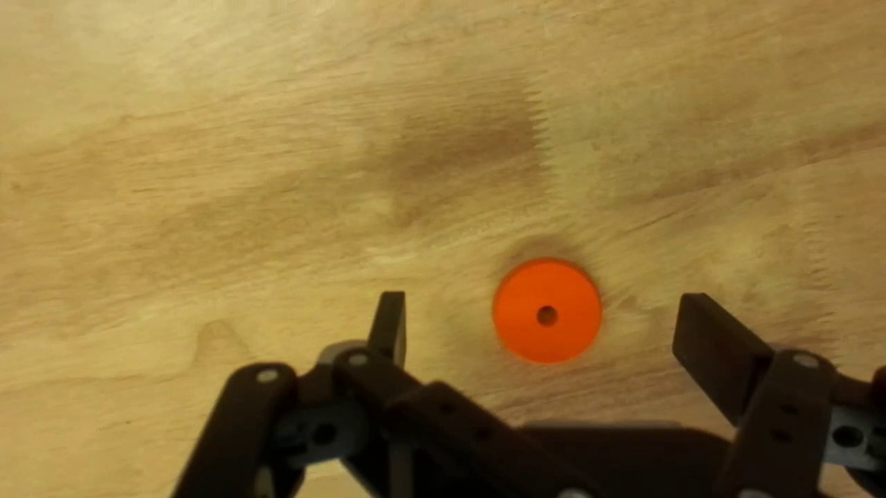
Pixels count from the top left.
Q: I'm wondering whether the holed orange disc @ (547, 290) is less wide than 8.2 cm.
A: yes
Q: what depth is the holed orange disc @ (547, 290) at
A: Roughly 174 mm from the viewpoint.
